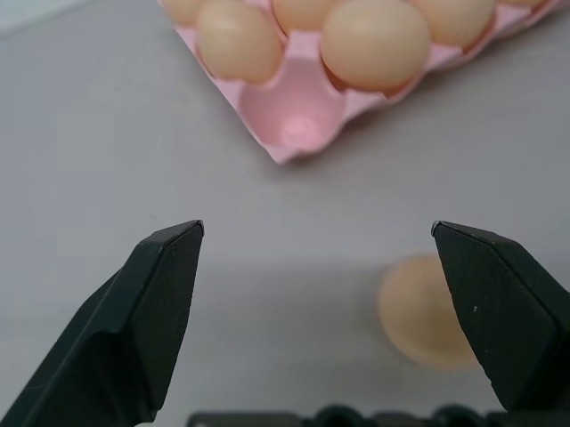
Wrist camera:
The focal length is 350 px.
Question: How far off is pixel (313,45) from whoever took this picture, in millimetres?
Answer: About 160 millimetres.

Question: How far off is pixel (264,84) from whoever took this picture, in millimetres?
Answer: About 170 millimetres.

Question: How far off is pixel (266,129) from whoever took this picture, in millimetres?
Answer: About 169 millimetres.

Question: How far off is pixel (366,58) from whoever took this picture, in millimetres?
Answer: About 147 millimetres.

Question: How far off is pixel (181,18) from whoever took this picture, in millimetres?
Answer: About 178 millimetres.

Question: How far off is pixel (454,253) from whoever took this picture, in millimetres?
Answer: About 94 millimetres.

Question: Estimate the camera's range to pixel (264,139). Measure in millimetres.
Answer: Approximately 166 millimetres.

